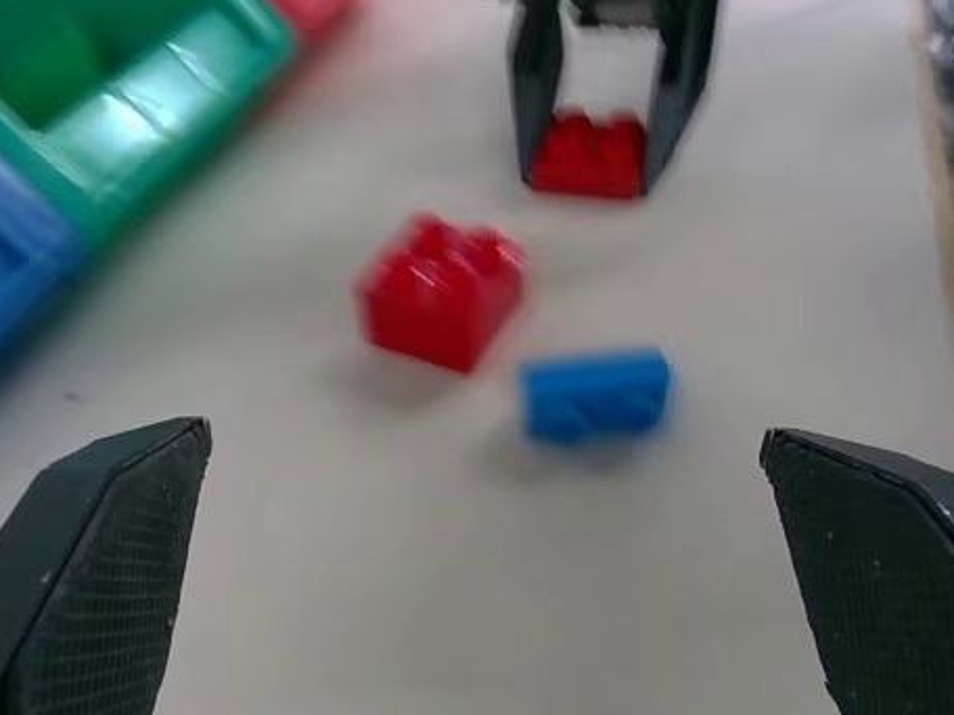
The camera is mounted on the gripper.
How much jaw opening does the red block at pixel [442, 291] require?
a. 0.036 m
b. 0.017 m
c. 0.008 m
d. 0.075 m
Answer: a
